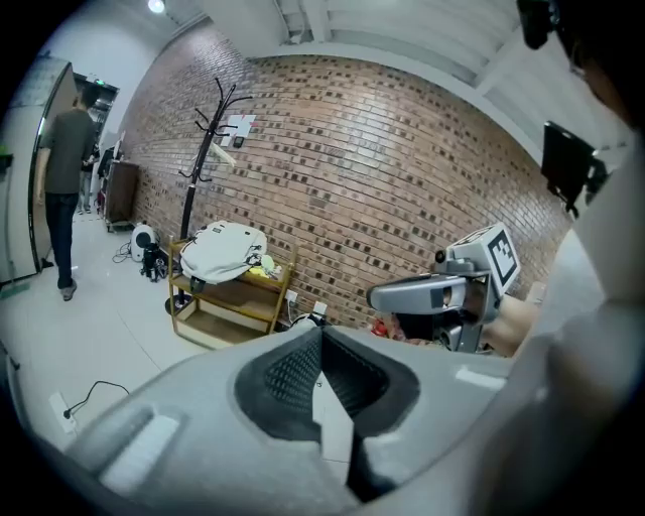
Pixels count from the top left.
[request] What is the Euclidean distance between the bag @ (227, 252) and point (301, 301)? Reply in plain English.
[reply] The distance of the bag @ (227, 252) from point (301, 301) is about 68.1 cm.
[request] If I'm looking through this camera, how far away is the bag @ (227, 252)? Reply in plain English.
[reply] From the lens, the bag @ (227, 252) is about 66.5 cm away.
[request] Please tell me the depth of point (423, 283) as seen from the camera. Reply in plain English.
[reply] From where the picture was taken, point (423, 283) is about 13.5 cm away.
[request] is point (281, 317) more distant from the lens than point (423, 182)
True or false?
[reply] True
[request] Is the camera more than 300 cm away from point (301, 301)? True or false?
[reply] False
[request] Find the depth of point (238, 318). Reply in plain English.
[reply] In this image, the depth of point (238, 318) is roughly 107.8 cm.
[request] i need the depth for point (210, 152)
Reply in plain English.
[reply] The depth of point (210, 152) is 103.6 cm.
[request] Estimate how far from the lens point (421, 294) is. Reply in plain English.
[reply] Point (421, 294) has a depth from the camera of 13.3 cm.
